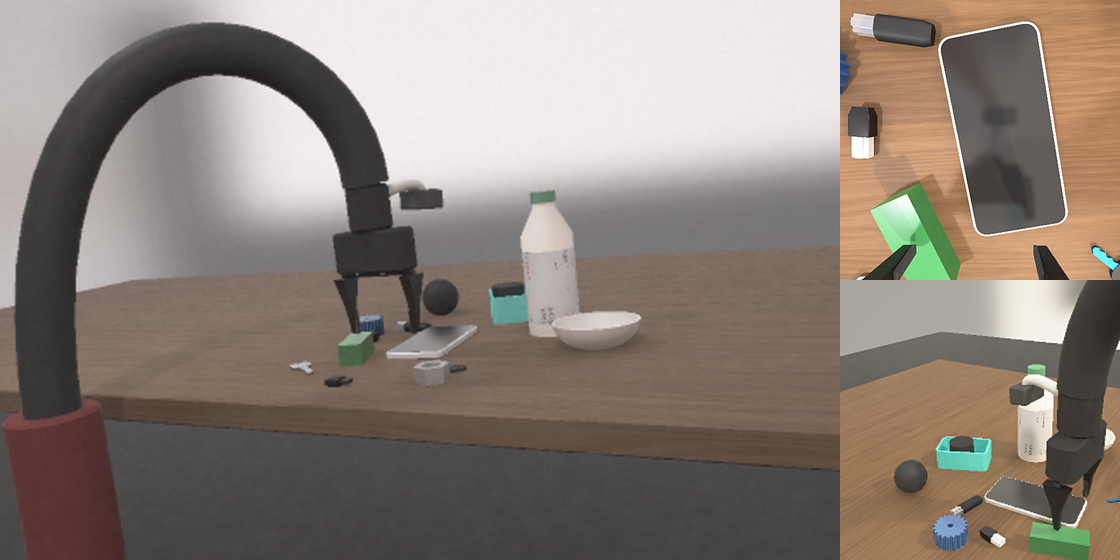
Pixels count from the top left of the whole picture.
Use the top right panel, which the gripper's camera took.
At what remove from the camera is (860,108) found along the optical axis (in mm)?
158

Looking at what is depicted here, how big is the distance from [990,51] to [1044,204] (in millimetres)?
113

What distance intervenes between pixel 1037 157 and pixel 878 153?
0.12m

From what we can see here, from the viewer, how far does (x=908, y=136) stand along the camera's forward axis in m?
0.17

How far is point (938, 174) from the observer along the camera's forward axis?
16.9 centimetres

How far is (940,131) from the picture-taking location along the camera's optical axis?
166mm

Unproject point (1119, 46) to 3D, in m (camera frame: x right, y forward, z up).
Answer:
(0.097, 0.148, 0.065)

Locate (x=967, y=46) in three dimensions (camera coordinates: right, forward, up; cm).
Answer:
(-0.8, 15.0, 6.3)

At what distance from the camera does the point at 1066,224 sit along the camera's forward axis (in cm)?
16.4

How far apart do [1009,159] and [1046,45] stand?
0.08m

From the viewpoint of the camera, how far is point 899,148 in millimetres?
170

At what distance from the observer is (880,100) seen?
0.548 feet

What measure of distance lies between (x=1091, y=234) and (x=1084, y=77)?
117 mm

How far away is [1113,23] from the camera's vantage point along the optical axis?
0.15 metres

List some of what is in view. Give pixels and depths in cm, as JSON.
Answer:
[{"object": "key", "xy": [1118, 267], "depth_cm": 16.1}, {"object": "phone", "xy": [1004, 128], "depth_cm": 15.3}, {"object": "plug", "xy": [862, 131], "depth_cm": 15.9}, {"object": "block", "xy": [920, 230], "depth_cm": 14.8}]
